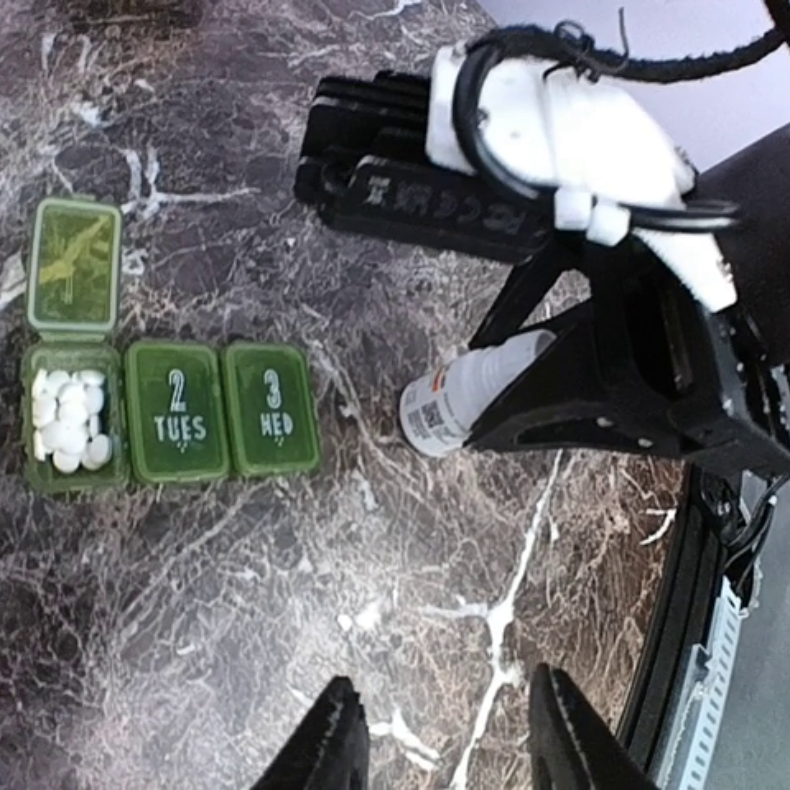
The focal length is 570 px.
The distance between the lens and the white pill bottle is 205mm.
